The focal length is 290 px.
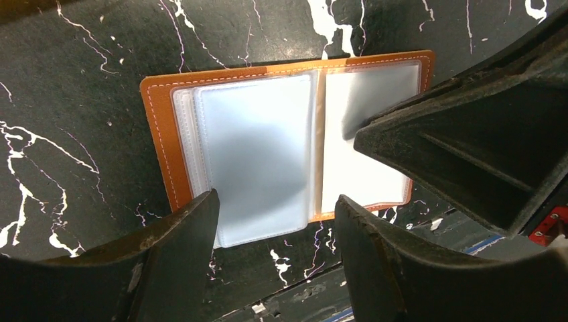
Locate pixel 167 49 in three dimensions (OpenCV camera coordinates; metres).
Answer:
(-0.049, -0.050, 0.127)

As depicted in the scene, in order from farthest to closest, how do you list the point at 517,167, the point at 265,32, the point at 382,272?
the point at 265,32 → the point at 517,167 → the point at 382,272

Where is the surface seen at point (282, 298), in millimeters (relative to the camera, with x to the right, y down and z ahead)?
(3, 109, 233)

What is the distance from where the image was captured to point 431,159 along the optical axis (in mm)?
131

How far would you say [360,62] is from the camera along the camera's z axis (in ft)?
0.50

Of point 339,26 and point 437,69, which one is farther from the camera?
point 437,69

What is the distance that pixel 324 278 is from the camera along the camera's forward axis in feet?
0.78

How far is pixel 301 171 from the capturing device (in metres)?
0.17

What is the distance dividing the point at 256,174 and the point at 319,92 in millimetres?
56

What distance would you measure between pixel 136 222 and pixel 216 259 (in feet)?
0.19

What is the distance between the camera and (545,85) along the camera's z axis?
0.297 feet

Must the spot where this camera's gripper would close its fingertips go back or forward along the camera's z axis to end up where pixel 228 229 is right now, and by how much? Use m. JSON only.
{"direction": "forward", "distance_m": 0.021}

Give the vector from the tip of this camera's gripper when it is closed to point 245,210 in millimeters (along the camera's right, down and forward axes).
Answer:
(-17, 10, 20)

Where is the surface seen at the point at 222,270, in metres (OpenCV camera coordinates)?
(-0.039, 0.072, 0.196)

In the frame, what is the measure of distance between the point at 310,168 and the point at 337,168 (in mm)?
19

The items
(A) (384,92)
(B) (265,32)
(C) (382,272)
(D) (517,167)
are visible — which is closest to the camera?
(C) (382,272)

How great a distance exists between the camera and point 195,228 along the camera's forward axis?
109 mm

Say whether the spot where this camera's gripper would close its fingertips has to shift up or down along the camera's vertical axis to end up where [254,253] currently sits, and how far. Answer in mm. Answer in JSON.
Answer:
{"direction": "down", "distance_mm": 44}

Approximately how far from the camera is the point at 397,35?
0.513 ft

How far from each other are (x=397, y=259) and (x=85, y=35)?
0.454 feet

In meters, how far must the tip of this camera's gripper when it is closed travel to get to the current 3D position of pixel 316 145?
0.04

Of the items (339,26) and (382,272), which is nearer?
(382,272)

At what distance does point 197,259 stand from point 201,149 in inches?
2.23

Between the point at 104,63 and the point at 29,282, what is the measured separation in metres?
0.11

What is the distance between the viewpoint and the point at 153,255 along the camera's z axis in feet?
0.24

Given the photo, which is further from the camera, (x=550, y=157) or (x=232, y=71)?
(x=232, y=71)

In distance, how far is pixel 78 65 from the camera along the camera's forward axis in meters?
0.12
